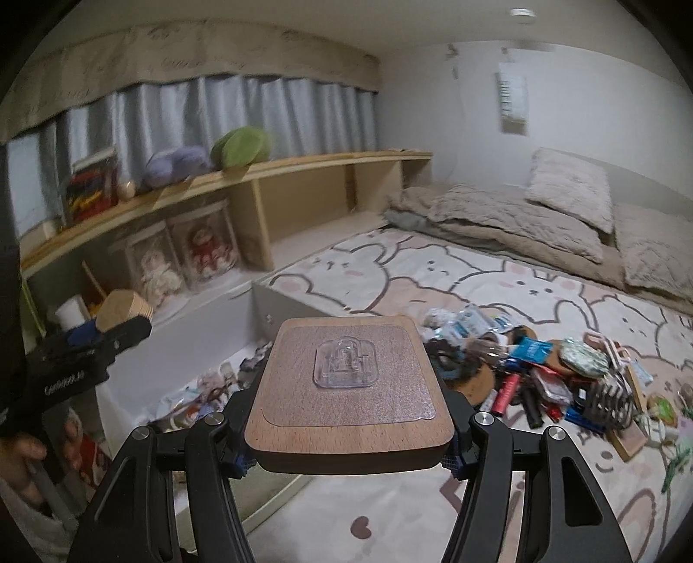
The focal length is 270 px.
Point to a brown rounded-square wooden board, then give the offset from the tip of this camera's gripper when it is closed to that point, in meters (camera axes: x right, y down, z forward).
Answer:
[351,412], offset (0.000, -0.001, -0.051)

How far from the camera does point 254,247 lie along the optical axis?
667mm

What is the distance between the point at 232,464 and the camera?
6.1cm

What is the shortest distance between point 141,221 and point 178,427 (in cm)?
48.6

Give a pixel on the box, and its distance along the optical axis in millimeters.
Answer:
(195,321), 363 millimeters

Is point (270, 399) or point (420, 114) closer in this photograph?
point (270, 399)

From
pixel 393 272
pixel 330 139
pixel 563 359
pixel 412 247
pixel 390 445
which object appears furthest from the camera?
pixel 330 139

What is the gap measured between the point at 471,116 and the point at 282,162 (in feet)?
3.259

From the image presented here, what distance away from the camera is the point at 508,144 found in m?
0.929

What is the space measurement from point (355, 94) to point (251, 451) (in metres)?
1.474

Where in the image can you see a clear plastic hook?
[344, 362]

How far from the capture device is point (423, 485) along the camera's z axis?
240 mm

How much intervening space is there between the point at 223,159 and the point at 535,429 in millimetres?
743

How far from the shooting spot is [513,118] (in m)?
0.781

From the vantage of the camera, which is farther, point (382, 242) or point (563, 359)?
point (382, 242)

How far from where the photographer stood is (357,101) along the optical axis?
3.646 feet

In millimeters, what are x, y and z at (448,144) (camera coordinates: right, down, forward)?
(502, -776, 1123)

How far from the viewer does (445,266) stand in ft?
2.389

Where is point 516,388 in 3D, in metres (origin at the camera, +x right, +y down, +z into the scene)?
(0.251, 0.136, 0.331)

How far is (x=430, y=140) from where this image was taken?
1.172 metres
